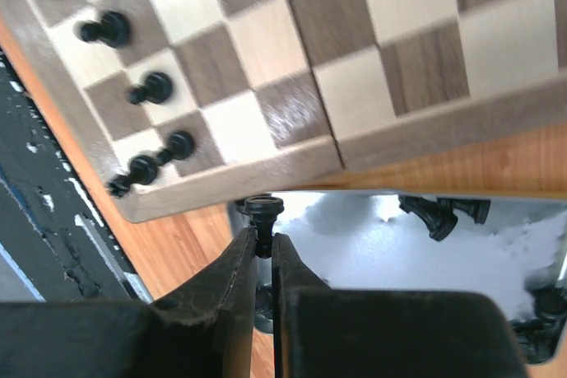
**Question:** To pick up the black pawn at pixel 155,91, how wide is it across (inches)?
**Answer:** 0.5 in

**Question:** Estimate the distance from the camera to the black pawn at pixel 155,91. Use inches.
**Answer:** 6.6 in

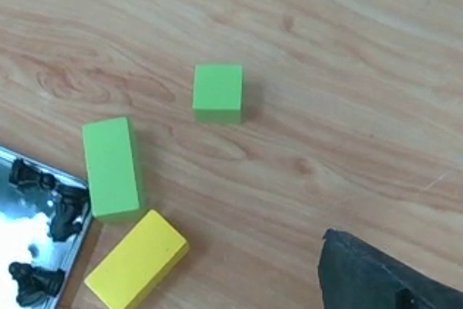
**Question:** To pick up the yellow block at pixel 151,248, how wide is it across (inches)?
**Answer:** 1.0 in

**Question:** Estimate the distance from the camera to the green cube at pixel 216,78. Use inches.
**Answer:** 12.9 in

